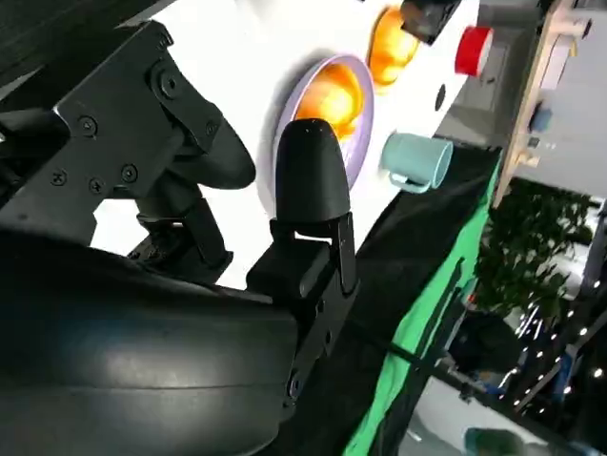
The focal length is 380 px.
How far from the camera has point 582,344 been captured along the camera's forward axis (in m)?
4.424

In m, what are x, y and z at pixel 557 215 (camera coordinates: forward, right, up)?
(3.396, 2.338, 0.119)

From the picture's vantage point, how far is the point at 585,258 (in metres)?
3.859

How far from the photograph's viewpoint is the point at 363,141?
49.3 cm

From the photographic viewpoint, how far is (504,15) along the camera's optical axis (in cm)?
187.9

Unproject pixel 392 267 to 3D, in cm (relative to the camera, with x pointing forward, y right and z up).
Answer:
(99.1, 23.5, -10.5)

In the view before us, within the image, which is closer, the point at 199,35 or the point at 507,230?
the point at 199,35

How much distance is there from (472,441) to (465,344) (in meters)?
1.921

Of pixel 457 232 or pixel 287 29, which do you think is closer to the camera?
pixel 287 29

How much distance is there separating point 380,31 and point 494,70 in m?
1.978

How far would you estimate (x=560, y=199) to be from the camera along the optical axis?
333.1 centimetres

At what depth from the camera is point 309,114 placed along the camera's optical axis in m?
0.382

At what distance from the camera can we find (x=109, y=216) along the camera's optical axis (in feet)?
0.823

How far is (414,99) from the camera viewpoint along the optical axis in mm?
663

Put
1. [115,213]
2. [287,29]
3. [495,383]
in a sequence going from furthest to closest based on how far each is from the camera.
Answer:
[495,383], [287,29], [115,213]

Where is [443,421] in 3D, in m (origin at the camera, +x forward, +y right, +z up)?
(1.574, 0.599, -0.828)

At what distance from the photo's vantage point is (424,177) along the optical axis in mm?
599

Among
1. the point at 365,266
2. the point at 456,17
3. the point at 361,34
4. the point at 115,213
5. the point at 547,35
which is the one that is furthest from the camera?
the point at 547,35

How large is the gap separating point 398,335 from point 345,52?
688 millimetres

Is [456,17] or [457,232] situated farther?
[457,232]

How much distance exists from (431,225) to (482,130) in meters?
1.591

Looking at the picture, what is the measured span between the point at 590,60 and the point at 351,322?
1913mm

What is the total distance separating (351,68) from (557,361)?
17.792ft
